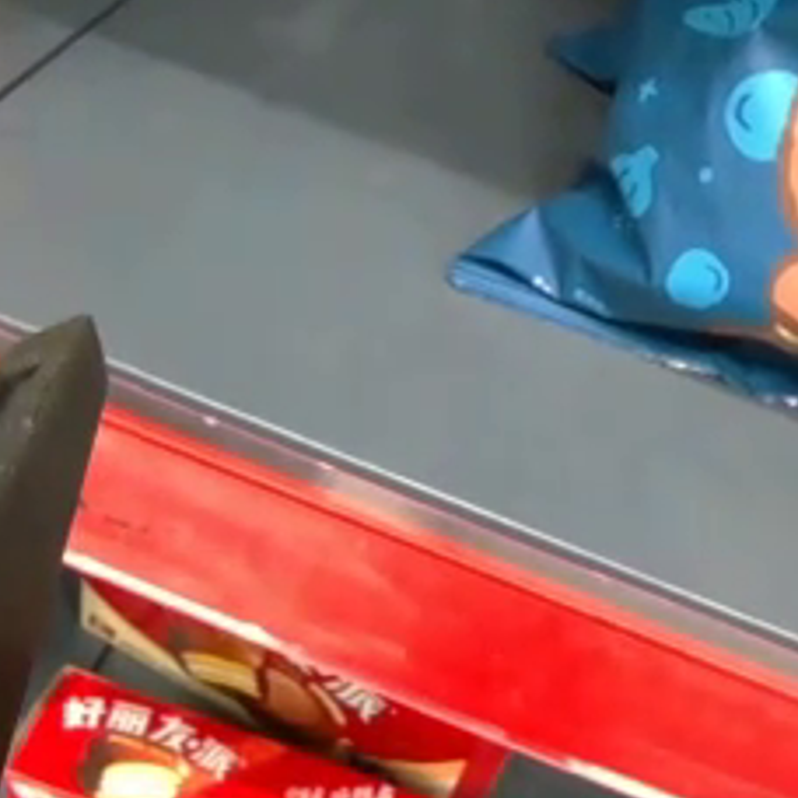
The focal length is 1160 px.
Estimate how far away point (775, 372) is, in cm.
32.0
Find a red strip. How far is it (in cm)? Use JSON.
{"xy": [533, 663], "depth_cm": 26.1}
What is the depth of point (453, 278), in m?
0.321
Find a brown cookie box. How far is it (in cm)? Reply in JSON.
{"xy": [253, 680], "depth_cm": 62.1}
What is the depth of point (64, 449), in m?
0.109
